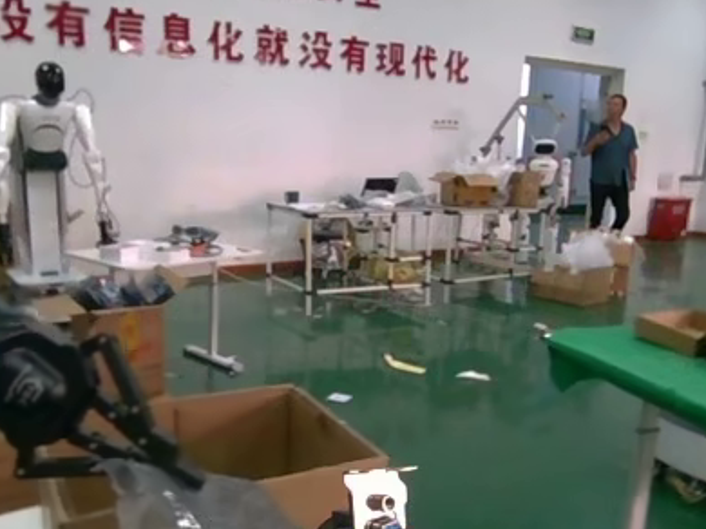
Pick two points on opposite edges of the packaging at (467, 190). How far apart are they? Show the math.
True span ≈ 40.1 cm
Endpoints: (440, 190), (496, 190)
Span in the image = 496 − 440 = 56 px
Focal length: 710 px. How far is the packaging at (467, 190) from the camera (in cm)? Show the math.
Distance = focal length × true span / span in the image = 710 × 40.1 / 56 = 508.4 cm
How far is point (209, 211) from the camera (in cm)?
548.8
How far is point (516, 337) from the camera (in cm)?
429.6
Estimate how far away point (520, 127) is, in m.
6.67
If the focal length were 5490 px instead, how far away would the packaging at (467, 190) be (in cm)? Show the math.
Distance = focal length × true span / span in the image = 5490 × 40.1 / 56 = 3931.2 cm
